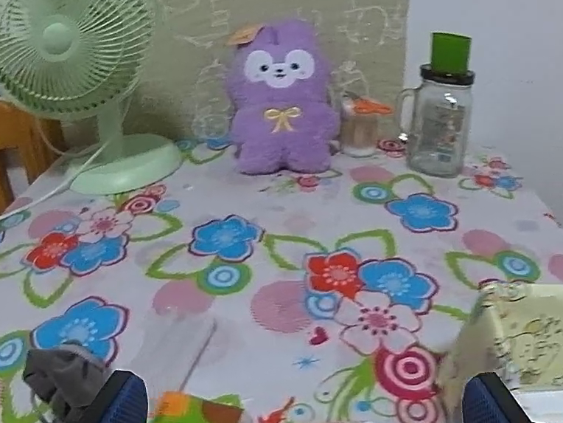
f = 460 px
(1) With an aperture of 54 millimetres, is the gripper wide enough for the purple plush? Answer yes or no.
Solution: no
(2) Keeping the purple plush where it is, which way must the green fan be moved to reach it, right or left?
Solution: right
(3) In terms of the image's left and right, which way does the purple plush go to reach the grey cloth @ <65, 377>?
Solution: left
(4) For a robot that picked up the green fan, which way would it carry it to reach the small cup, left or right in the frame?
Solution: right
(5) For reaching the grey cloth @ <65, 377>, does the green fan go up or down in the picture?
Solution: down
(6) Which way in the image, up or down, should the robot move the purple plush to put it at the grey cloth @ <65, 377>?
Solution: down
